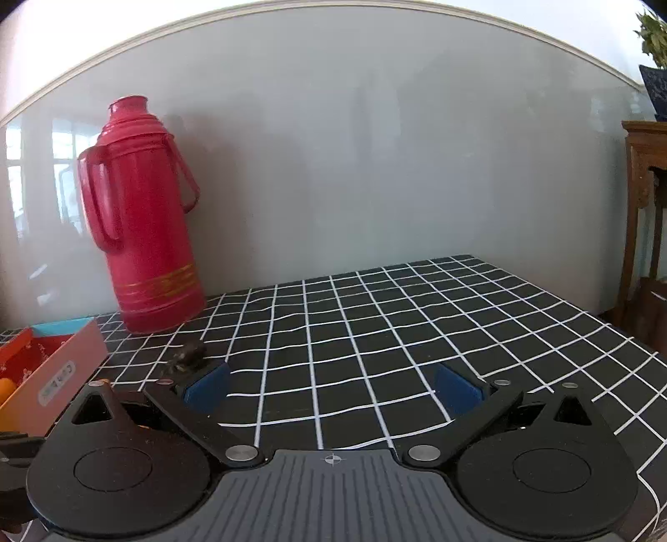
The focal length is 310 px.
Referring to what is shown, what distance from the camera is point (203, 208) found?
49.7 cm

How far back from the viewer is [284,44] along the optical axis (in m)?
0.427

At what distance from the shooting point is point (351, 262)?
555 mm

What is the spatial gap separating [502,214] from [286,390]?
55.1cm

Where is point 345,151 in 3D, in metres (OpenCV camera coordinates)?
(0.025, -0.232, 0.499)

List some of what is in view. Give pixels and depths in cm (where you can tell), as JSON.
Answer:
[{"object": "wooden stand", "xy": [631, 217]}, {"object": "box", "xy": [54, 370]}, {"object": "white grid", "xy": [375, 333], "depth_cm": 33.5}]

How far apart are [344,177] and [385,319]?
0.896 ft

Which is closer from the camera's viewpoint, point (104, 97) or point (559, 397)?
point (559, 397)

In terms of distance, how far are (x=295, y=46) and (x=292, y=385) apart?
1.766 ft

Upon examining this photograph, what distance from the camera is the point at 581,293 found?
0.656 m

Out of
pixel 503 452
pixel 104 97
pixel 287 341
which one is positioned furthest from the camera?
pixel 104 97

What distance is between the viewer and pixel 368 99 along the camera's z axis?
475mm

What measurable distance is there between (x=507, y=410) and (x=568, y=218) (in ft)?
2.537

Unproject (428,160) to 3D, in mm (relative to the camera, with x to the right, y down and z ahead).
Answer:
(179, -232, 519)

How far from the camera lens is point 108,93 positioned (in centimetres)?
40.0

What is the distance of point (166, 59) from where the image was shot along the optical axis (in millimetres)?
402

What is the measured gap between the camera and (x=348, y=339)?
0.332 meters
